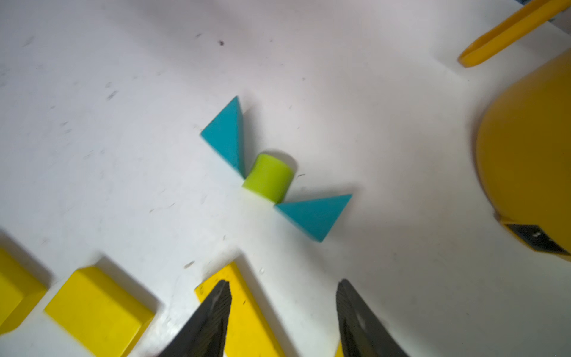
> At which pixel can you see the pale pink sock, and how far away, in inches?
I don't see the pale pink sock anywhere in the frame.
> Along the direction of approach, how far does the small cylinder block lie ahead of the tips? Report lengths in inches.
Approximately 3.0 inches.
